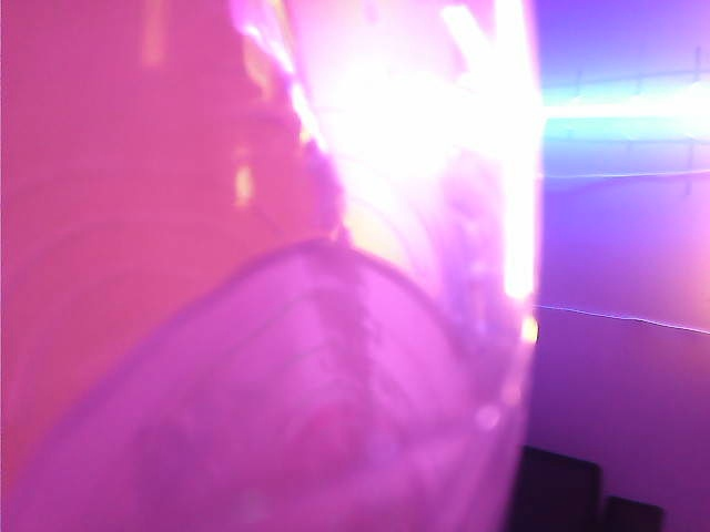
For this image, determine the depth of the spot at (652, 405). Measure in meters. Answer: 1.52
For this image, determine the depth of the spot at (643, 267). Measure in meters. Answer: 1.48
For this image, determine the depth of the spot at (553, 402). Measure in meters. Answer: 1.72
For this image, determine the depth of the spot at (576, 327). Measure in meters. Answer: 1.66
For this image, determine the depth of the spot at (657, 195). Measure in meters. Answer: 1.43
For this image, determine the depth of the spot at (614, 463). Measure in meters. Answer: 1.59
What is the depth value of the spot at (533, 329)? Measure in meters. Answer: 1.71
